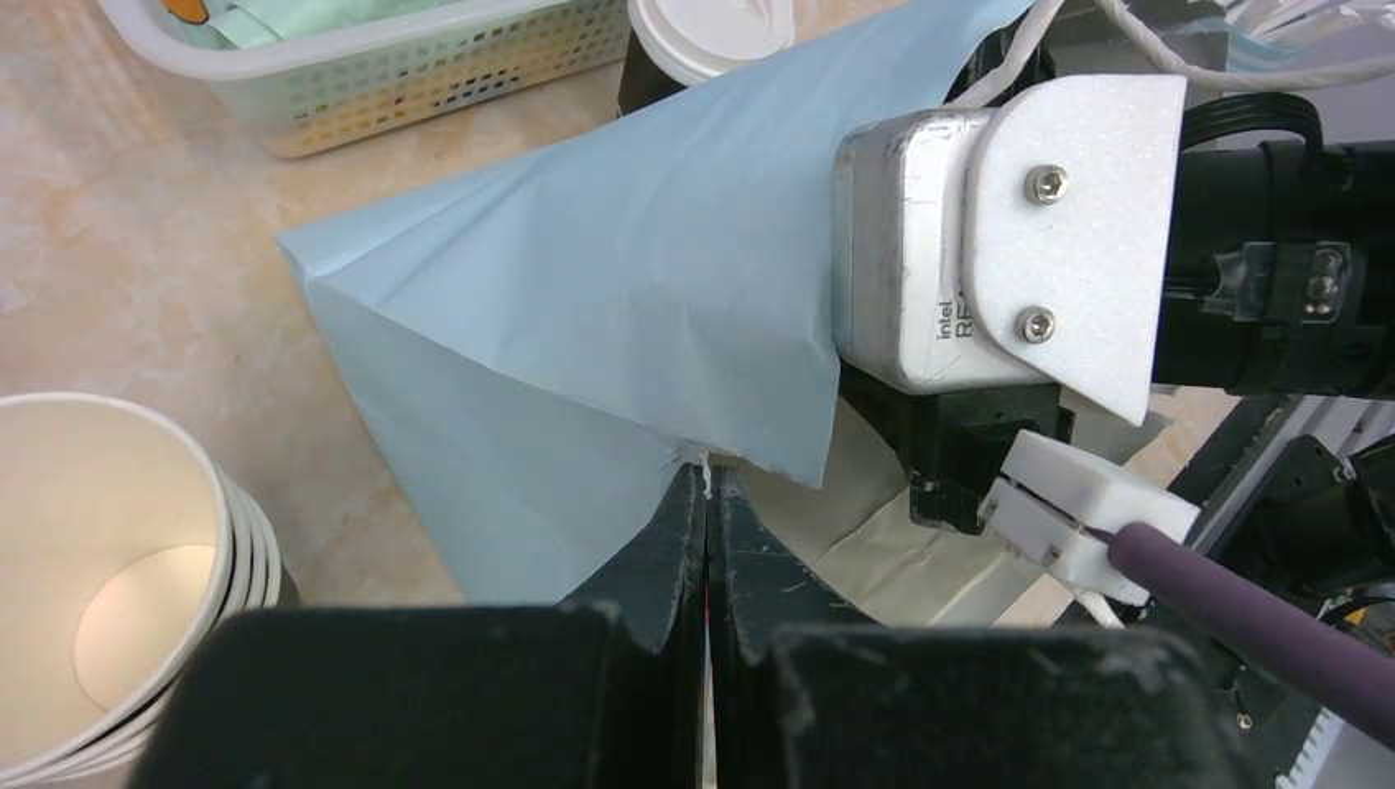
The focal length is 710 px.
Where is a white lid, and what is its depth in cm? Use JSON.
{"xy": [704, 36], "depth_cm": 35.6}
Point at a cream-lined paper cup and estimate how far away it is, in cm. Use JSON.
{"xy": [119, 582], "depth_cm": 25.3}
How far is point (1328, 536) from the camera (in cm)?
42.5
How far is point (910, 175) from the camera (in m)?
0.10
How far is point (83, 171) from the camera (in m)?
0.36
